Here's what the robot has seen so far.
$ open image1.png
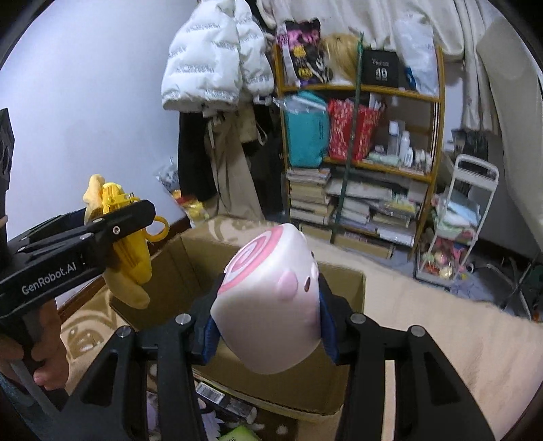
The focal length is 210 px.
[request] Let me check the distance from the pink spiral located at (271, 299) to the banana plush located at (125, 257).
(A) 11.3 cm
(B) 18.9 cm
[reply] (A) 11.3 cm
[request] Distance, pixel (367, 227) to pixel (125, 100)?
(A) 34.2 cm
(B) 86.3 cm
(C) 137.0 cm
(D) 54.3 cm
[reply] (C) 137.0 cm
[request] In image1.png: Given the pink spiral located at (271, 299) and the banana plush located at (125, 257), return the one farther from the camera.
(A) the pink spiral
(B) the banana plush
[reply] (B) the banana plush
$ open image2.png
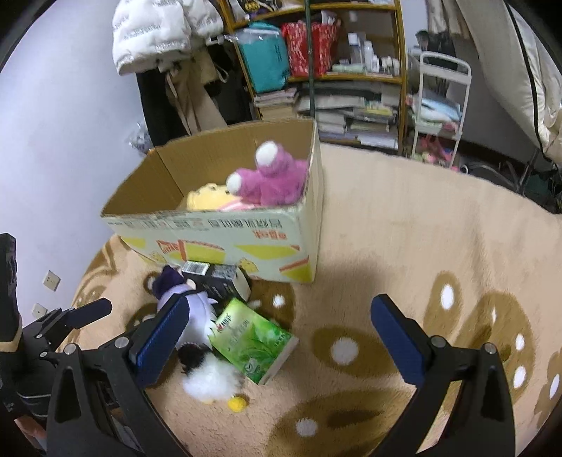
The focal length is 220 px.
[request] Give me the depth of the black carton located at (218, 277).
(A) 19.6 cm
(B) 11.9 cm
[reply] (A) 19.6 cm
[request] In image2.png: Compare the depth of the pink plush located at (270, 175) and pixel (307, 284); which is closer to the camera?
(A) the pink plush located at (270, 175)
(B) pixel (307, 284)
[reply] (A) the pink plush located at (270, 175)
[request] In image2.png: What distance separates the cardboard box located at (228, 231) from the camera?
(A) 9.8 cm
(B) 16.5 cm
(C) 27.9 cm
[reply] (B) 16.5 cm
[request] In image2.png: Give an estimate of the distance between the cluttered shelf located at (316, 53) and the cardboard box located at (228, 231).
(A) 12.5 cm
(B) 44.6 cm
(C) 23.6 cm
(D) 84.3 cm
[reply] (D) 84.3 cm
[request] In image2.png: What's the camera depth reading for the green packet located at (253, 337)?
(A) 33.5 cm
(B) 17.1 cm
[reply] (B) 17.1 cm
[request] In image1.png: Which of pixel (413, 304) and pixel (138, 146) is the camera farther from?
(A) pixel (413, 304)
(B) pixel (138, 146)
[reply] (B) pixel (138, 146)
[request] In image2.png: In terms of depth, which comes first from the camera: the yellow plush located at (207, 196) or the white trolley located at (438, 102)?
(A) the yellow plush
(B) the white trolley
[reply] (A) the yellow plush
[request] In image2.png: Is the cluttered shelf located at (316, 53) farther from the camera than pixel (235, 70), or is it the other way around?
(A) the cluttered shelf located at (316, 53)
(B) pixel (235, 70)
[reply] (B) pixel (235, 70)
